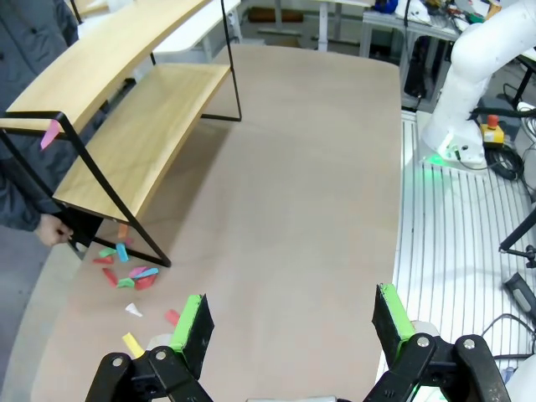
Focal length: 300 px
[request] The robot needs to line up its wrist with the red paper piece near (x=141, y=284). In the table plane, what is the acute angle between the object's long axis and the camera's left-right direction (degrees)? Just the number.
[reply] 23
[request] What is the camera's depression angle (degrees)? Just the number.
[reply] 56
